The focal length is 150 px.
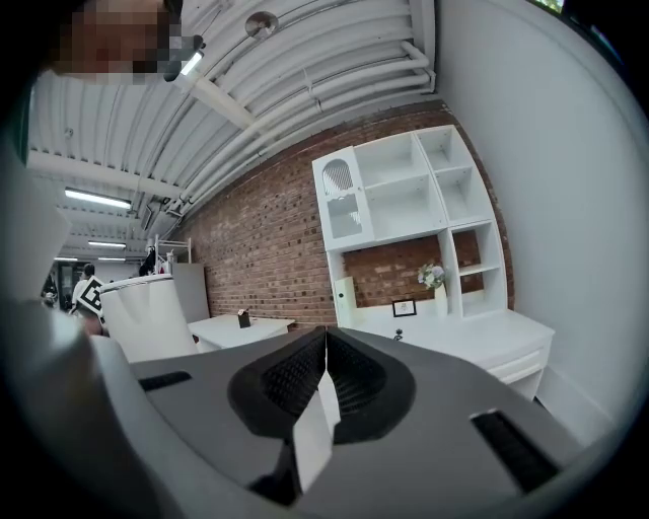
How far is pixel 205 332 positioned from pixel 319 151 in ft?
6.81

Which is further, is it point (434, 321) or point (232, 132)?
point (232, 132)

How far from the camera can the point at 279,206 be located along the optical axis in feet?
5.08

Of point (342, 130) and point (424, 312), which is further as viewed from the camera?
point (342, 130)

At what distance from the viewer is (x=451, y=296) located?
76.9 cm

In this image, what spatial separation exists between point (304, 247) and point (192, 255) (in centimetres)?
257.3

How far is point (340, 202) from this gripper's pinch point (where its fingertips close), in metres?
0.91

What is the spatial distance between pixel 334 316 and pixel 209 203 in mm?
2693

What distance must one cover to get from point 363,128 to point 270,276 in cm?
177.1

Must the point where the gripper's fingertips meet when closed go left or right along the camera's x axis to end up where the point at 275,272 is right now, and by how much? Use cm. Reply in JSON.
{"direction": "left", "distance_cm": 51.6}

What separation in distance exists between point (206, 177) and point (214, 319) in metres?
2.19

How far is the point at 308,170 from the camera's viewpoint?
4.700 feet

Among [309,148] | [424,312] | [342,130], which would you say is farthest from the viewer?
[309,148]

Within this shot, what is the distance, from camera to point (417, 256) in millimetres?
1034

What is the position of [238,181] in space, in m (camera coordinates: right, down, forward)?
(-1.239, -1.005, 1.892)

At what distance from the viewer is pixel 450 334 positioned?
1.893 feet

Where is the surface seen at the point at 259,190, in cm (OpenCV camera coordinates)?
(-81.5, -76.2, 169.9)

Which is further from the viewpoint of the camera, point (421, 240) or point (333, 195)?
point (421, 240)

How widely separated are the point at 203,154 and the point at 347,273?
2.60 m

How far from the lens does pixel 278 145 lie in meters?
1.56

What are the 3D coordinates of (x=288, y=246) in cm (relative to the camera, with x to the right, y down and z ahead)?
(-36.9, -5.9, 147.0)

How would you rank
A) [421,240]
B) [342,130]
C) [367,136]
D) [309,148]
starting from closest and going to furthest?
[421,240]
[367,136]
[342,130]
[309,148]

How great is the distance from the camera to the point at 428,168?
74.4 centimetres

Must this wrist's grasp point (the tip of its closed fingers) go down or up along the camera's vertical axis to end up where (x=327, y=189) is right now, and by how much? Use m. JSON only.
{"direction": "up", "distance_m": 0.476}

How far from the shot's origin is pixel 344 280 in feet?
2.95

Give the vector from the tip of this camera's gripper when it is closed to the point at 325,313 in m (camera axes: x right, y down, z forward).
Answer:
(-0.005, 0.481, 1.184)

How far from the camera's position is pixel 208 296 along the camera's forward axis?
6.798 feet
